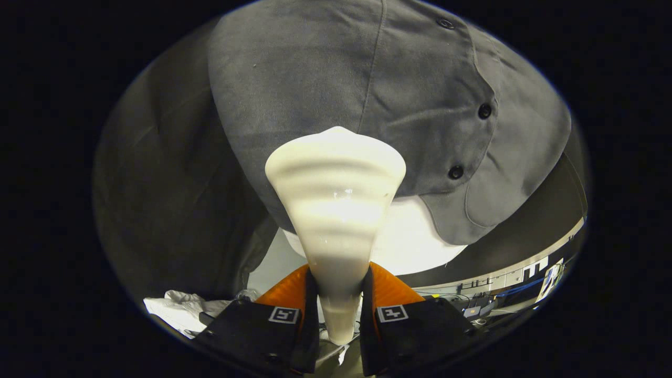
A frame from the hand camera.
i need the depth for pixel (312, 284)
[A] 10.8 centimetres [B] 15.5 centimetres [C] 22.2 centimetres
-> A
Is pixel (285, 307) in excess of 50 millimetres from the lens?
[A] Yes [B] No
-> A
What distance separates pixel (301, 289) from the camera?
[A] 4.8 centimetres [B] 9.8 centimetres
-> B
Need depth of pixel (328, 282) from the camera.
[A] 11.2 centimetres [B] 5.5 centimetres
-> A
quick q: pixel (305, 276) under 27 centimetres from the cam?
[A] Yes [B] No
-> A
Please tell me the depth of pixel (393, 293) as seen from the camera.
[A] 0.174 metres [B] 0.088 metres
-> B
